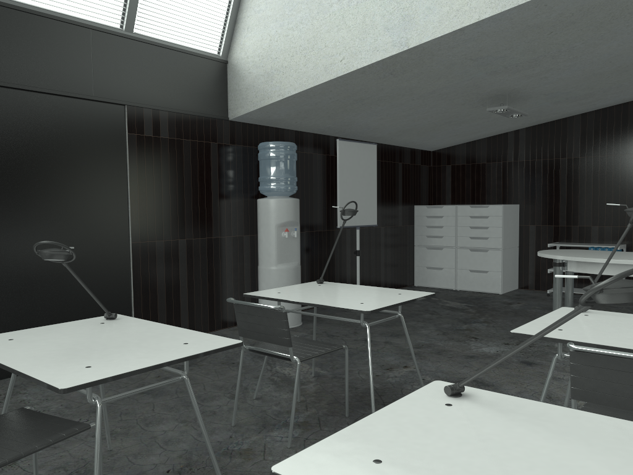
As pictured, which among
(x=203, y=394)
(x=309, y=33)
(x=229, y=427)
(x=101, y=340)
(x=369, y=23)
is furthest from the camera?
(x=309, y=33)

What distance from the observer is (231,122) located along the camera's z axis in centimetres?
523

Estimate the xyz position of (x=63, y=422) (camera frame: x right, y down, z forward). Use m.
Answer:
(-0.90, 0.66, 1.95)

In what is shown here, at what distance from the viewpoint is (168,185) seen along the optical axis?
4.69 metres

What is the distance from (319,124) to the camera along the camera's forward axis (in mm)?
5791

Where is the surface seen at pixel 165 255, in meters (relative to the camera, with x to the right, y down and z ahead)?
(-1.29, 0.16, 4.69)

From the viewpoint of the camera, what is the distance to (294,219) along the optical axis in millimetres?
5223

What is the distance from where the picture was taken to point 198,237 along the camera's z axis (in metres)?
4.95

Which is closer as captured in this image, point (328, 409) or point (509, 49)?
point (328, 409)

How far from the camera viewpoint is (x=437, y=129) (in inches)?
268

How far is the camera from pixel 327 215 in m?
6.38

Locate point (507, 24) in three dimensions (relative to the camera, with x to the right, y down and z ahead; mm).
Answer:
(1307, -1460, 3758)

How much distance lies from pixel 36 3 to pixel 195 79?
138cm

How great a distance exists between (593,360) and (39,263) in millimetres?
3564

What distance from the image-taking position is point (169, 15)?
4.65 meters

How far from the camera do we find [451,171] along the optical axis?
26.6 ft

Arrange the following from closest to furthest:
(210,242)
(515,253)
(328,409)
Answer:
(328,409)
(210,242)
(515,253)

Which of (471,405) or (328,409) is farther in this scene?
(328,409)

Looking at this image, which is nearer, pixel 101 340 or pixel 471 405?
pixel 471 405

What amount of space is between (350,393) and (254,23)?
3373 mm

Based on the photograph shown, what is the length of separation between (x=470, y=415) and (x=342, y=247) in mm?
5310

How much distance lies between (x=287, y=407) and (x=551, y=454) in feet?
7.36

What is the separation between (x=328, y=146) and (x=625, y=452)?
5.47 meters
